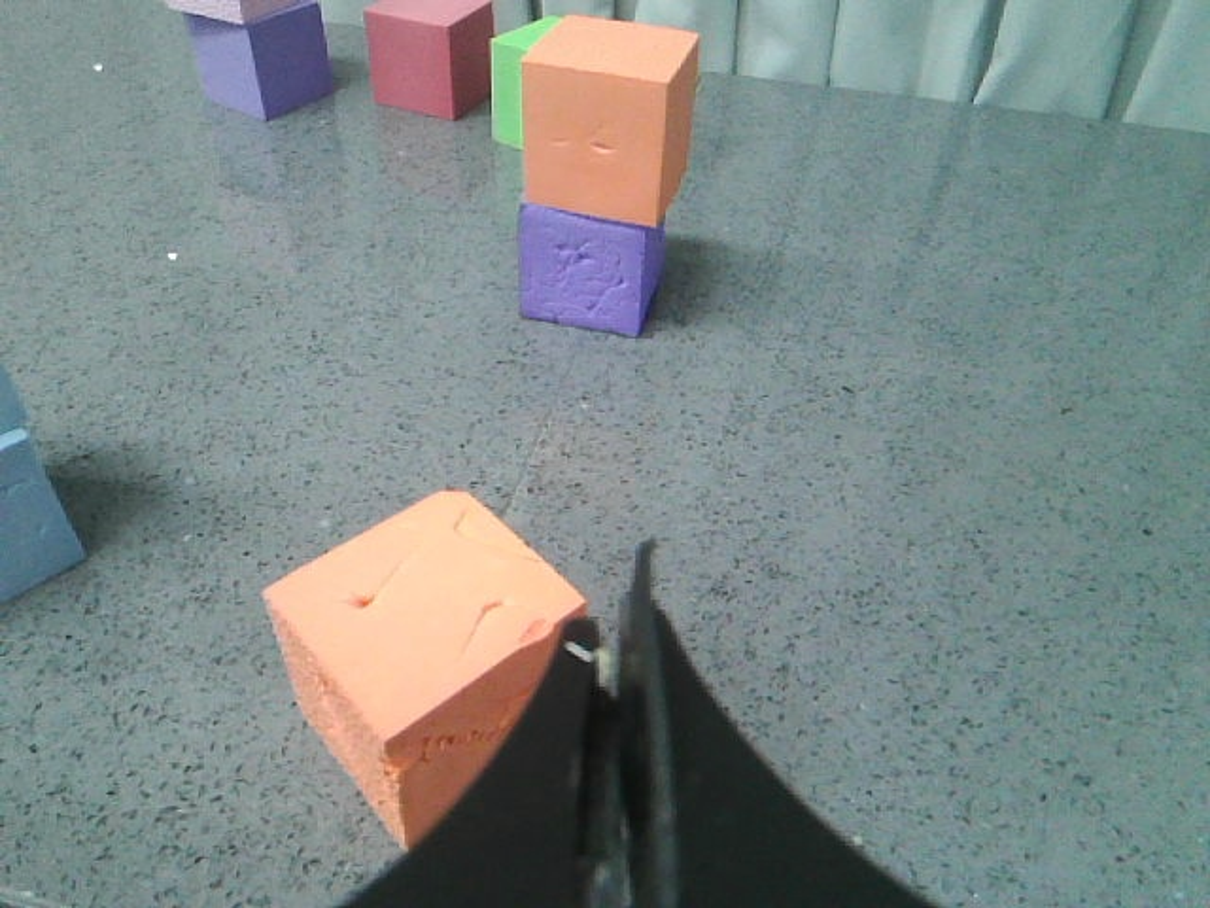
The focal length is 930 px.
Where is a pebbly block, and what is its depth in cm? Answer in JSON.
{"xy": [590, 269], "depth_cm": 42.1}
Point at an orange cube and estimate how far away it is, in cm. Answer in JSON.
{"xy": [607, 86], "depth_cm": 36.5}
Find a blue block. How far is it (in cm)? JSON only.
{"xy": [40, 547], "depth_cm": 31.3}
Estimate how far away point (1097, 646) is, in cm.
31.6
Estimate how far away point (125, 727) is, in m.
0.281
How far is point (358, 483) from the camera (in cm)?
36.1
